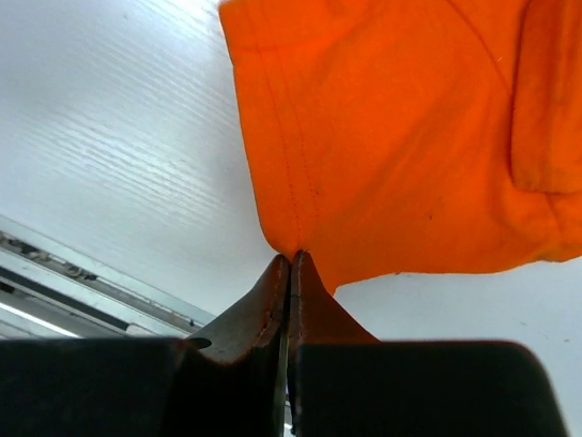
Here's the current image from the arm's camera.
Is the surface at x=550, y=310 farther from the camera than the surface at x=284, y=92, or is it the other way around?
Given the surface at x=550, y=310 and the surface at x=284, y=92, the farther one from the lens is the surface at x=550, y=310.

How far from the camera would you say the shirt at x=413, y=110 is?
Seen from the camera, the shirt at x=413, y=110 lies at a depth of 19.4 cm.

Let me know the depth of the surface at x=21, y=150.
The estimated depth of the surface at x=21, y=150 from the camera is 20.2 cm.

